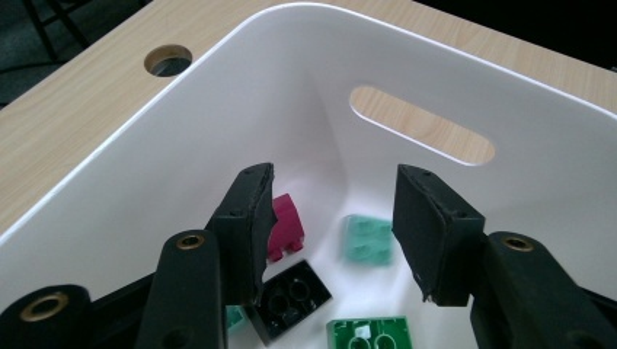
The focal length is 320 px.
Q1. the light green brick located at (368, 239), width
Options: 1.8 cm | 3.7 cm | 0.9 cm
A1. 3.7 cm

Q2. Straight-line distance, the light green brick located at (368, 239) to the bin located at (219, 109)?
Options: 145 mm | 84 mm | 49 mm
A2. 145 mm

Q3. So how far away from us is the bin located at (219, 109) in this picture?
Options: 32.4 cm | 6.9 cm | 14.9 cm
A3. 14.9 cm

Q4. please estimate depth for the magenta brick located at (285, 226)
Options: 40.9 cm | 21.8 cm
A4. 21.8 cm

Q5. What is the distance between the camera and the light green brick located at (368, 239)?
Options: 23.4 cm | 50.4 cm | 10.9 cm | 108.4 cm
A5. 23.4 cm

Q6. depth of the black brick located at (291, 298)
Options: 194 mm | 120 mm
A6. 194 mm

